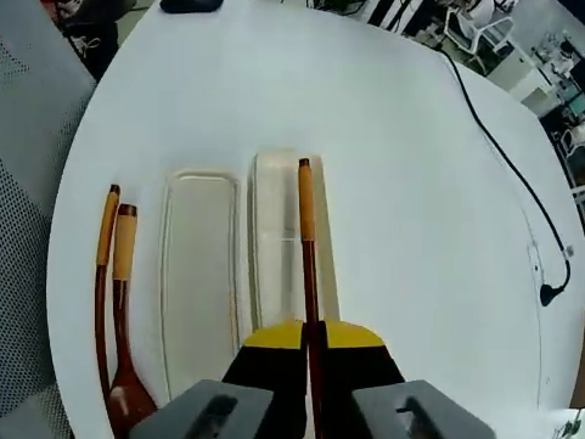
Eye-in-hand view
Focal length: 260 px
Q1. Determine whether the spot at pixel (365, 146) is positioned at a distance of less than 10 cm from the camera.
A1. No.

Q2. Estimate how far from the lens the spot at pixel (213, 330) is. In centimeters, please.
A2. Depth: 15.5 cm.

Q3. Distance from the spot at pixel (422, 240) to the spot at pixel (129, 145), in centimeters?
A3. Somewhere around 28.0 cm.

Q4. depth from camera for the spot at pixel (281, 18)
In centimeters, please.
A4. Depth: 30.4 cm.

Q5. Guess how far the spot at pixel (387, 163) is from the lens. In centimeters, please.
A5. I'd say 24.4 cm.

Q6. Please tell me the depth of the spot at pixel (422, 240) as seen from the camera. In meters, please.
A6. It's about 0.223 m away.

